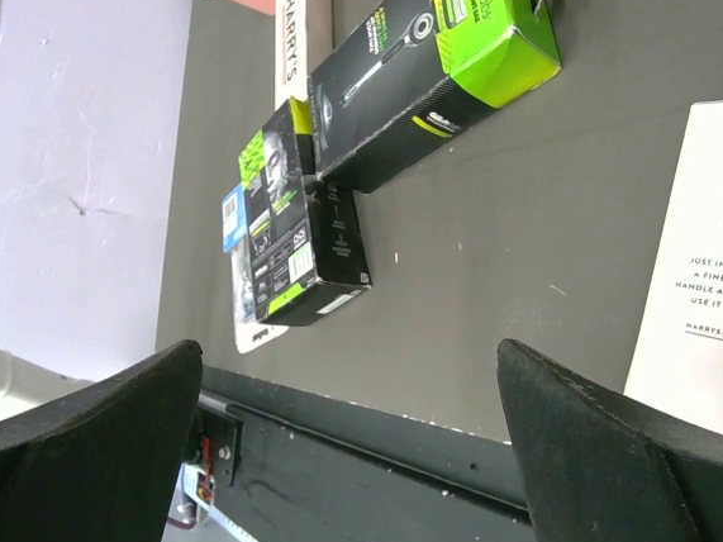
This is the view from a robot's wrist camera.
Give the depth of the white box at 716,265 relative to the camera. Round it. Write numbers in words.
=> nineteen centimetres
Give me the range from the camera to the spot at pixel 8,389. Round it. Write numbers in words.
=> forty-one centimetres
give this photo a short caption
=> retail packages on a grey surface
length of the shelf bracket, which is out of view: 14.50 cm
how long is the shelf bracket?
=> 14.50 cm
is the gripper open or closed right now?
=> it's open, with a wide gap between the two dark fingers.
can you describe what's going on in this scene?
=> a gripper with two dark fingers is over a grey surface holding some retail packaging. two black and green boxes sit near the top left, with a harry's box behind them and a blue and white package beside them. a white harry's package with printed text is at the right edge.
Depth estimate for the spot at pixel 151,105, please. Round it. Write numbers in words.
=> eighty-eight centimetres
